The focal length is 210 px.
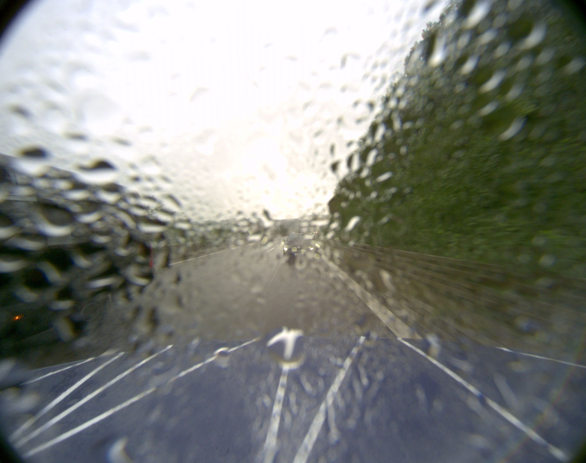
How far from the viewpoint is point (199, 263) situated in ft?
38.6

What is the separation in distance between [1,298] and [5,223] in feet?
2.85

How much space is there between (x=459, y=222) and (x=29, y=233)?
365 inches

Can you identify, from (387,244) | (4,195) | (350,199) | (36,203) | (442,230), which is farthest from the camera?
(350,199)

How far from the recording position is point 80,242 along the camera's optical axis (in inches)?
126

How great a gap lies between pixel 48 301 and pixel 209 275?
5.74 meters

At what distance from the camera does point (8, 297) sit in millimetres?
2292

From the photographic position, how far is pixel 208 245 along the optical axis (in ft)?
59.4

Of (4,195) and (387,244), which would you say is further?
(387,244)

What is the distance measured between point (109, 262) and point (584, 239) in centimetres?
842

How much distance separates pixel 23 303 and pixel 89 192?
5.96 ft

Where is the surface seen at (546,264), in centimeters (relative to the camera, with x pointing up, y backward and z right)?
(-34, -234, 287)

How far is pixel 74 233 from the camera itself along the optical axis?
3.15m

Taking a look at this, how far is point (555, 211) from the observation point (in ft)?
13.4

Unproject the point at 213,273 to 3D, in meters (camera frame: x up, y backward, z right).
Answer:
(-1.69, -8.80, -3.45)

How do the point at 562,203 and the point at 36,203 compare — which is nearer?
the point at 36,203

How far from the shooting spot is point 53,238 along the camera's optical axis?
113 inches

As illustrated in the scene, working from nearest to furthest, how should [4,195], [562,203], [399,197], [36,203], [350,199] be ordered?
[4,195] → [36,203] → [562,203] → [399,197] → [350,199]

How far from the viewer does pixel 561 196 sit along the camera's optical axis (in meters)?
3.91

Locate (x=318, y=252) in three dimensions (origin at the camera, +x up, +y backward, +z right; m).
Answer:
(-1.47, -16.26, 1.95)

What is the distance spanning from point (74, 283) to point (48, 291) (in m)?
0.45

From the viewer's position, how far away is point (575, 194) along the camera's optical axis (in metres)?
4.11

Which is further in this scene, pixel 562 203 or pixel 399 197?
pixel 399 197
